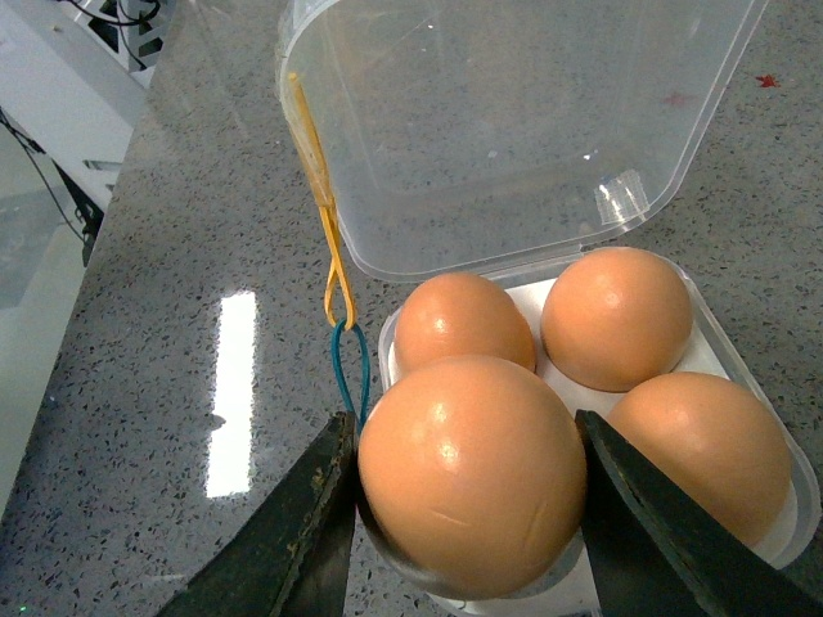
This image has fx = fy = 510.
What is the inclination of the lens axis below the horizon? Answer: 51 deg
